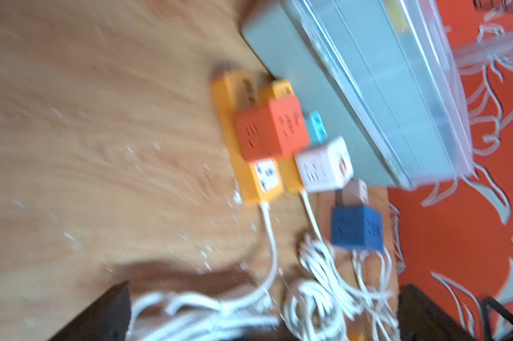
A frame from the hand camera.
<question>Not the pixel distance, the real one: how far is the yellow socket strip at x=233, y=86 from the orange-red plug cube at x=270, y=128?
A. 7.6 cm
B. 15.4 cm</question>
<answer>A.</answer>
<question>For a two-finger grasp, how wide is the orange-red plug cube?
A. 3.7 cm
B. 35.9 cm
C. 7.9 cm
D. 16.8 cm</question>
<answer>C.</answer>
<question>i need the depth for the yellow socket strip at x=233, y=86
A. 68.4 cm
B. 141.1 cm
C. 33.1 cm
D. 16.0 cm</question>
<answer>C.</answer>
